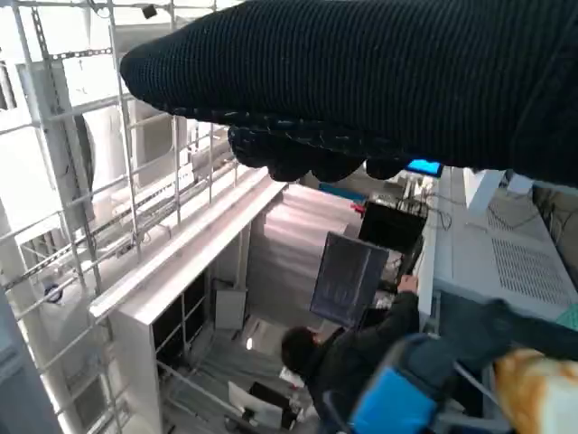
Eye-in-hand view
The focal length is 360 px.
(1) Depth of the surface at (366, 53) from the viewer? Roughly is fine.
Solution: 6 centimetres.
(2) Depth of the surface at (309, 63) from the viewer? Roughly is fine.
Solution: 7 centimetres.
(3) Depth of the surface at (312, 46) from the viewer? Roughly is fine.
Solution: 6 centimetres.
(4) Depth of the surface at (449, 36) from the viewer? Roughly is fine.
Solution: 6 centimetres.
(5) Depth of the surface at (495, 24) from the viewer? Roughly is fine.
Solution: 5 centimetres.
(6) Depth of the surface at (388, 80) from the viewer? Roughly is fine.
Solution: 6 centimetres.
